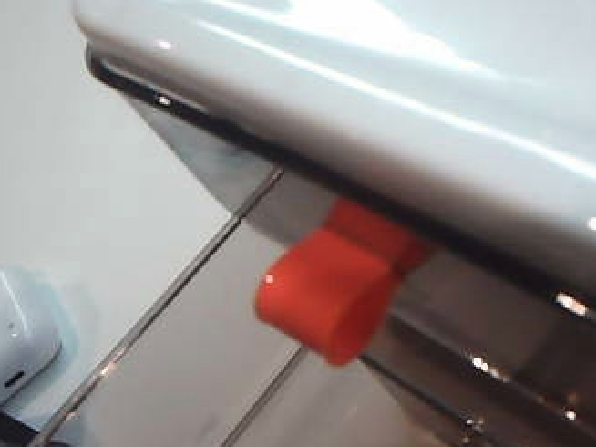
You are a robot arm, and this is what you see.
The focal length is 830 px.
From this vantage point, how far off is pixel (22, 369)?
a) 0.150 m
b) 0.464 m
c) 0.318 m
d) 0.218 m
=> c) 0.318 m
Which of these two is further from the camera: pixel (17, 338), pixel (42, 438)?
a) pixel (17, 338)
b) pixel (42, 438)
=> a) pixel (17, 338)
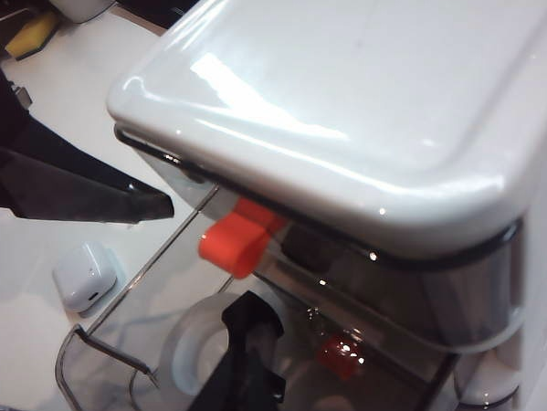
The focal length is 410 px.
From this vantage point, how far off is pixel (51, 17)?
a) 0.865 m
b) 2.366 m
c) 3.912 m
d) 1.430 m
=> a) 0.865 m
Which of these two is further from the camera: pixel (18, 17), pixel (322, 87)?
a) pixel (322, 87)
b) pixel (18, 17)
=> b) pixel (18, 17)
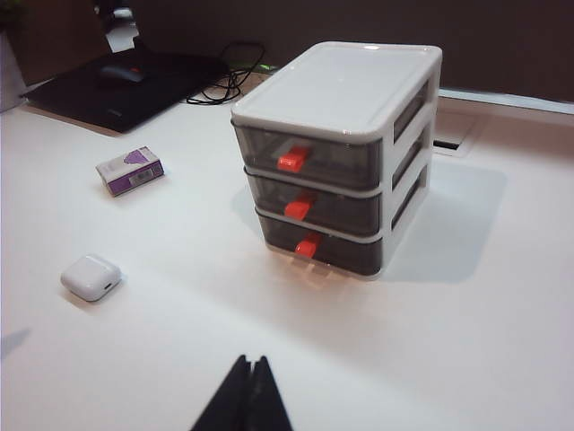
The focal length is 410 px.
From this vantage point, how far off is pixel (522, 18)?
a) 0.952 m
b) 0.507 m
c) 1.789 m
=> b) 0.507 m
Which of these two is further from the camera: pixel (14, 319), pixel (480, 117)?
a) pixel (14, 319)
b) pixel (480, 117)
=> b) pixel (480, 117)
